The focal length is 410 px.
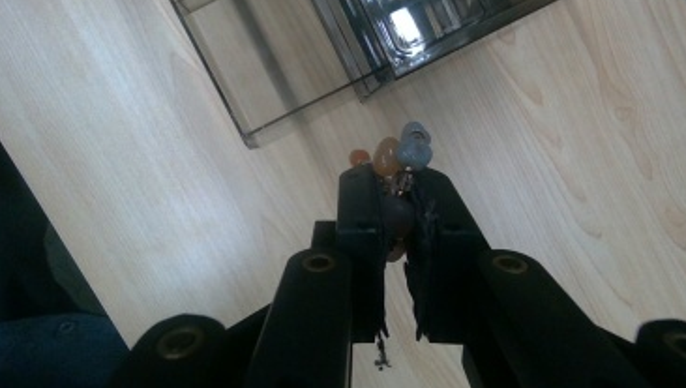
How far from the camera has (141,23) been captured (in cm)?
26.7

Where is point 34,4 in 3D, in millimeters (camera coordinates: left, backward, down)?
(198, -259, -121)

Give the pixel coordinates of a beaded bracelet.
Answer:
(396, 158)

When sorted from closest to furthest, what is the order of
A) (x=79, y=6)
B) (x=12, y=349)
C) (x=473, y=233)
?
1. (x=473, y=233)
2. (x=79, y=6)
3. (x=12, y=349)

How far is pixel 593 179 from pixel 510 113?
0.282 ft

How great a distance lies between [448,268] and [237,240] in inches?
9.19

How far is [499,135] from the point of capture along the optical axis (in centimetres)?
30.2

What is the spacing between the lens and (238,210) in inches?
11.37

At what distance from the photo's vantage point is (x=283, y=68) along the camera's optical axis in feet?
0.920

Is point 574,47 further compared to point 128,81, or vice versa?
point 574,47

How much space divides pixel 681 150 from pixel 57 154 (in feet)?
1.517

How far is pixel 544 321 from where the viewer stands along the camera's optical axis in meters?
0.059

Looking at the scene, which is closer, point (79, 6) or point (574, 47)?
point (79, 6)

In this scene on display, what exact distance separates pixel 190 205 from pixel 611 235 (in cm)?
32.4

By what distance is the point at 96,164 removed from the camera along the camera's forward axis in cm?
27.4

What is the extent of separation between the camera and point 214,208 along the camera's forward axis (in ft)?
0.941

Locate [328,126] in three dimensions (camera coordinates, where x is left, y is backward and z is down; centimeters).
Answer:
(1.0, -28.9, -4.8)

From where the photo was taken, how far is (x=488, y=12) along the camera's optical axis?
0.188 m
